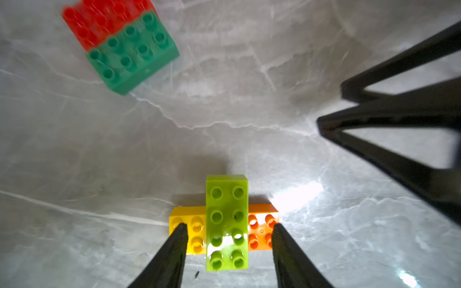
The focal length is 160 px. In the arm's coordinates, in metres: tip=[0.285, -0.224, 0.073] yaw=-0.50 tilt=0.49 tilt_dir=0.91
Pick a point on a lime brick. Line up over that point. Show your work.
Lime brick: pixel (227, 216)
Where the gripper would land: (226, 216)
Offset right in the image ≈ 0.000 m
Offset up in the image ≈ 0.000 m
Image right, in the arm's axes = (cos(yaw), sin(yaw)) = (cos(-0.50), sin(-0.50)) = (0.878, -0.479)
Image up, in the arm's axes = (-sin(yaw), cos(yaw)) = (0.479, 0.878)
Move = offset right × image right + offset up × image up = 0.000 × (0.878, -0.479) + 0.000 × (0.479, 0.878) = (0.000, 0.000) m
New position = tip + move = (0.285, -0.224) + (0.000, 0.000) = (0.285, -0.224) m
Length of the move = √(0.000² + 0.000²) = 0.000 m
Lined up before moving (within 0.02 m)? 0.000 < 0.02, so yes
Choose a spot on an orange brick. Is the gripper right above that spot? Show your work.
Orange brick: pixel (260, 232)
Where the gripper would land: (226, 216)
Offset right in the image ≈ 0.032 m
Offset up in the image ≈ -0.023 m
Image right, in the arm's axes = (cos(yaw), sin(yaw)) = (cos(-0.50), sin(-0.50)) = (0.878, -0.479)
Image up, in the arm's axes = (-sin(yaw), cos(yaw)) = (0.479, 0.878)
Move = offset right × image right + offset up × image up = 0.032 × (0.878, -0.479) + (-0.023) × (0.479, 0.878) = (0.017, -0.036) m
New position = tip + move = (0.285, -0.224) + (0.017, -0.036) = (0.302, -0.260) m
Length of the move = √(0.017² + (-0.036)²) = 0.040 m
Lined up (within 0.02 m)? 0.040 ≥ 0.02, so no
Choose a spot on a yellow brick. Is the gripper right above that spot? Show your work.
Yellow brick: pixel (197, 232)
Where the gripper would land: (226, 216)
Offset right in the image ≈ -0.023 m
Offset up in the image ≈ -0.018 m
Image right, in the arm's axes = (cos(yaw), sin(yaw)) = (cos(-0.50), sin(-0.50)) = (0.878, -0.479)
Image up, in the arm's axes = (-sin(yaw), cos(yaw)) = (0.479, 0.878)
Move = offset right × image right + offset up × image up = -0.023 × (0.878, -0.479) + (-0.018) × (0.479, 0.878) = (-0.029, -0.005) m
New position = tip + move = (0.285, -0.224) + (-0.029, -0.005) = (0.256, -0.229) m
Length of the move = √((-0.029)² + (-0.005)²) = 0.029 m
Lined up (within 0.02 m)? 0.029 ≥ 0.02, so no
